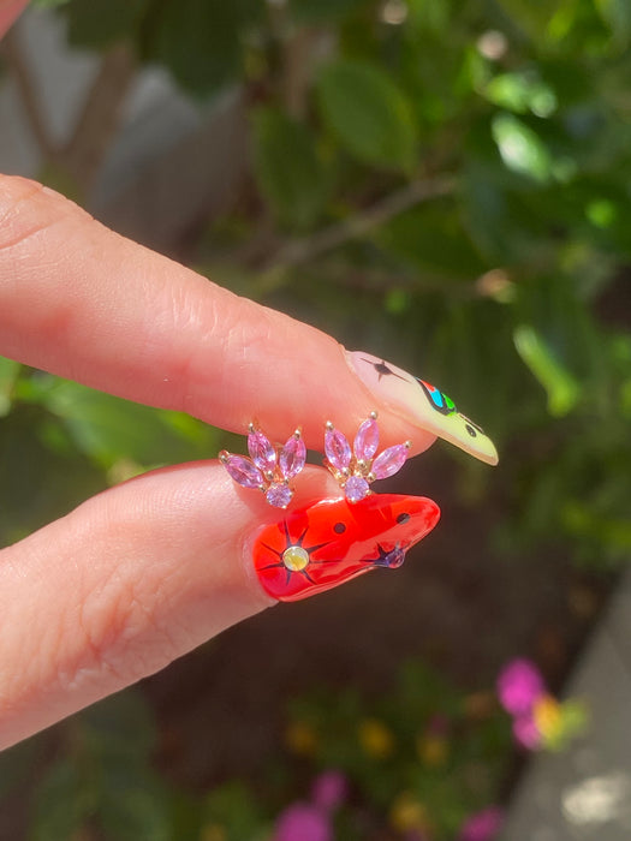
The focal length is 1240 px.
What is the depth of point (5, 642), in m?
0.14
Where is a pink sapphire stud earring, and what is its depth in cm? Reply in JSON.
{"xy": [361, 458], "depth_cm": 12.9}
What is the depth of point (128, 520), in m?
0.14
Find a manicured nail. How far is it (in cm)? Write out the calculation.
Position in the image: (339, 542)
Edges: (255, 568), (438, 508)
Span in the image = sqrt((438 - 255)^2 + (568 - 508)^2) = 193 px
Real span ≈ 2.0 cm
Depth = focal length * real span / span in the image = 1240 * 2.0 / 193 = 12.8 cm
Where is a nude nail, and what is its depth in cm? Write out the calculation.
Position in the image: (422, 405)
Edges: (346, 352), (496, 457)
Span in the image = sqrt((496 - 346)^2 + (457 - 352)^2) = 183 px
Real span ≈ 2.0 cm
Depth = focal length * real span / span in the image = 1240 * 2.0 / 183 = 13.6 cm
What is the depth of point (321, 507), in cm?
13.1
